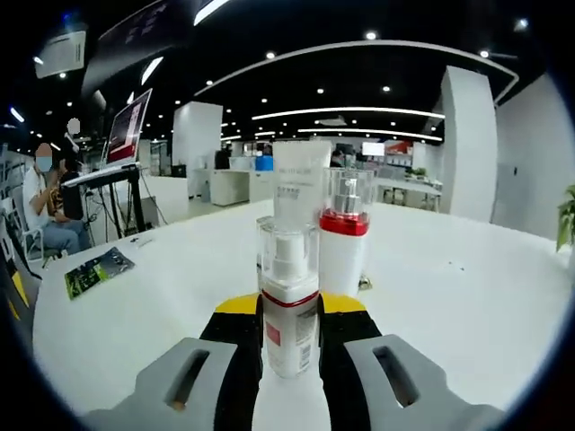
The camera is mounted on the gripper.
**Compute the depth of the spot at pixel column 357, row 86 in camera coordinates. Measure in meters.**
3.215

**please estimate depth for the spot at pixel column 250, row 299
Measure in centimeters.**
9.8

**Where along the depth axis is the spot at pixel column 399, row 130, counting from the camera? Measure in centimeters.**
458.7

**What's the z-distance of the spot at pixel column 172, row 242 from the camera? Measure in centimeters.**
38.4

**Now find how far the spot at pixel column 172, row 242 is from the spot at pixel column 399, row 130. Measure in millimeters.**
6038

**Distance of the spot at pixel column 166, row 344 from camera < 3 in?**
No.

